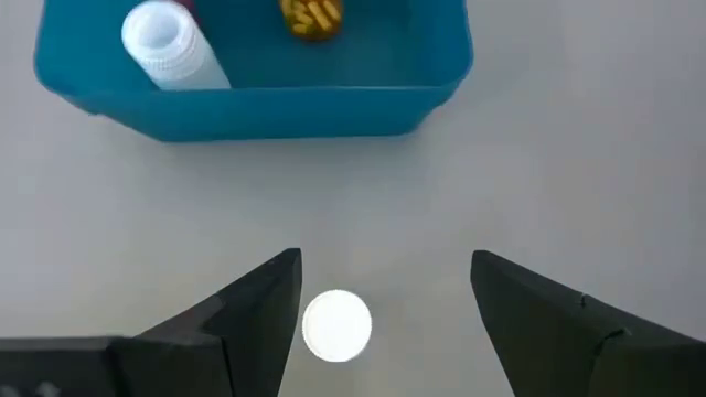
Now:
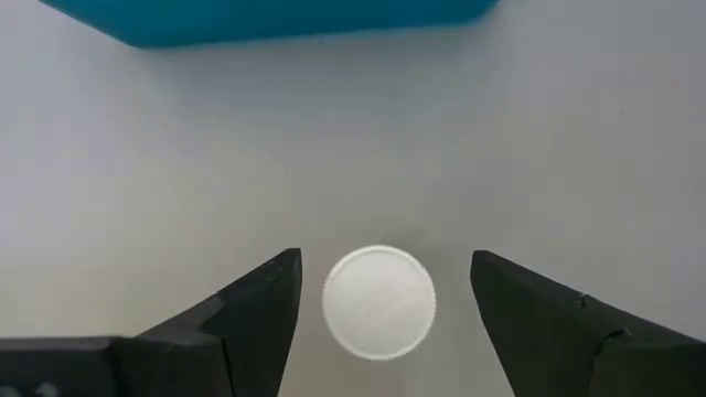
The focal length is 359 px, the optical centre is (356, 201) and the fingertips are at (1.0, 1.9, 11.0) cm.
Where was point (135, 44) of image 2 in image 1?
[162, 139]
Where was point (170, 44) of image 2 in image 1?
[191, 140]
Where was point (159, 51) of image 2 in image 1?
[178, 145]
